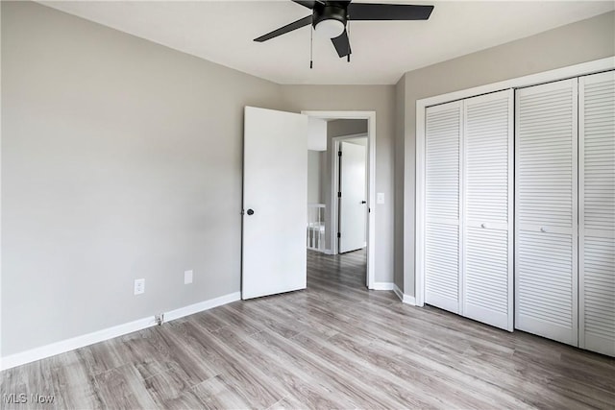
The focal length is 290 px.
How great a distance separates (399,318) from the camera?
259 cm

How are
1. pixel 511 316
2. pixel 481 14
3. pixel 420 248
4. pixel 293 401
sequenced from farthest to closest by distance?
pixel 420 248 → pixel 511 316 → pixel 481 14 → pixel 293 401

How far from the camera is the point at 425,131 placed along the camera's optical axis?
9.23 ft

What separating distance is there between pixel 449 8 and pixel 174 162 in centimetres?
235

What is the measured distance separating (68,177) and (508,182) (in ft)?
10.7

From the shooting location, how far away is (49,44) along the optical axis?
6.28ft

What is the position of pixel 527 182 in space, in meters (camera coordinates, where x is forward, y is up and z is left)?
(2.28, 0.17, -1.71)

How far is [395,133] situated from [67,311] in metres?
3.29

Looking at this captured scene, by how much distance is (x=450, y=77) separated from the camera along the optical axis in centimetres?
264

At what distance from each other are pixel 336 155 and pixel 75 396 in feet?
14.5

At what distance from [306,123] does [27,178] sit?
2.36 m

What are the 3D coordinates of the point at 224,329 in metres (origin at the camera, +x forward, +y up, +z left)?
(2.36, -1.01, 0.67)

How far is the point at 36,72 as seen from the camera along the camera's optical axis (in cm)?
187

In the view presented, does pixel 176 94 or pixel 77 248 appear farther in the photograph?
pixel 176 94

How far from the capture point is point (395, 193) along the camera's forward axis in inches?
128

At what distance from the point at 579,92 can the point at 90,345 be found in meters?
3.89

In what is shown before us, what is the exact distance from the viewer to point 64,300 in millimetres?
1997

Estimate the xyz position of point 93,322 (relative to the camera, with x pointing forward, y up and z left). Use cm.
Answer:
(212, -85, 155)

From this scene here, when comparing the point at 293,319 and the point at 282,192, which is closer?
the point at 293,319

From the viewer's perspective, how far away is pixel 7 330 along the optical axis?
1802 mm

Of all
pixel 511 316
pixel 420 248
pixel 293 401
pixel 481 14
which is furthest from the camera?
pixel 420 248

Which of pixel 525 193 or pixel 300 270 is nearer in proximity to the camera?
pixel 525 193

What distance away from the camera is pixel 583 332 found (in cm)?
205
